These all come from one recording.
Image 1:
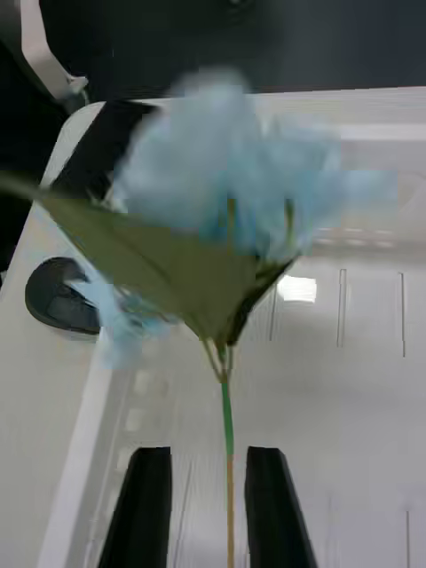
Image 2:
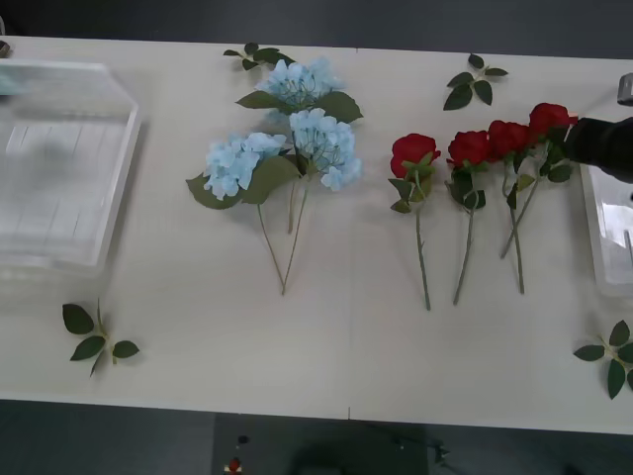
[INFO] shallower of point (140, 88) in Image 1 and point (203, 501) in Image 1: point (203, 501) in Image 1
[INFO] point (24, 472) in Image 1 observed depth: 30.4cm
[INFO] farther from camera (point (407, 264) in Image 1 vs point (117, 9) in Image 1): point (117, 9) in Image 1
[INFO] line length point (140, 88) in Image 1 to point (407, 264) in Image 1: 157.5cm
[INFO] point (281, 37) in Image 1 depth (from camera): 145.4cm
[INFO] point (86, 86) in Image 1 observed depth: 83.2cm
